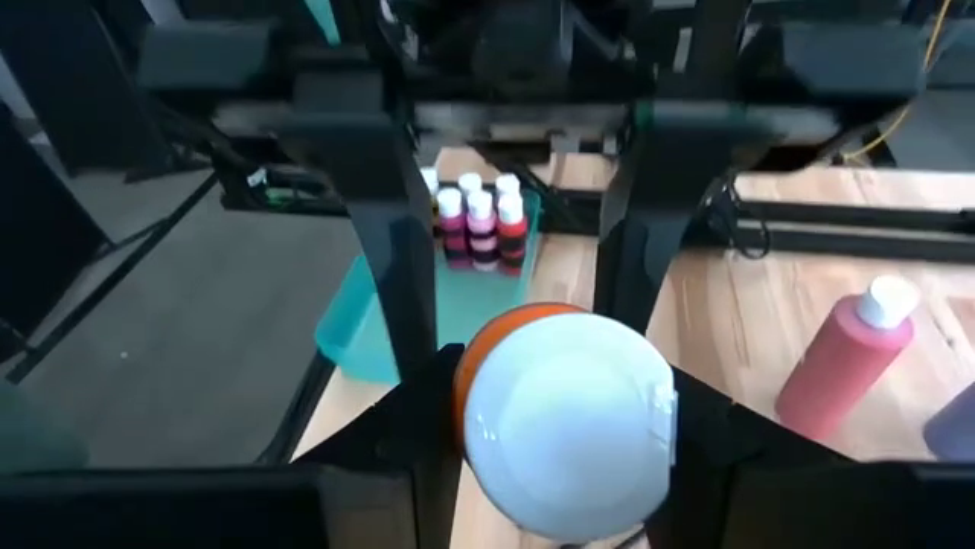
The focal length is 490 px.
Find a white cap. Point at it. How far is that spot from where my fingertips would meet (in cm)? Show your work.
Where the fingertips would meet: pixel (546, 359), depth ~ 10.9 cm
White cap: pixel (891, 298), depth ~ 32.9 cm
Forward = object depth - fingertip depth = 32.9 - 10.9 = 22.0 cm
Right of the fingertips ~ 25.5 cm
Down from the fingertips ~ -0.3 cm
Straight-line distance = sqrt(forward**2 + right**2 + down**2) = sqrt(22.0**2 + 25.5**2 + (-0.3)**2) = 33.7 cm
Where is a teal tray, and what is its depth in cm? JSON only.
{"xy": [479, 295], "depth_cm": 57.6}
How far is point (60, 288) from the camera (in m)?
1.834
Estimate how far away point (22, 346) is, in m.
1.661
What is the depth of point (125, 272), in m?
1.922
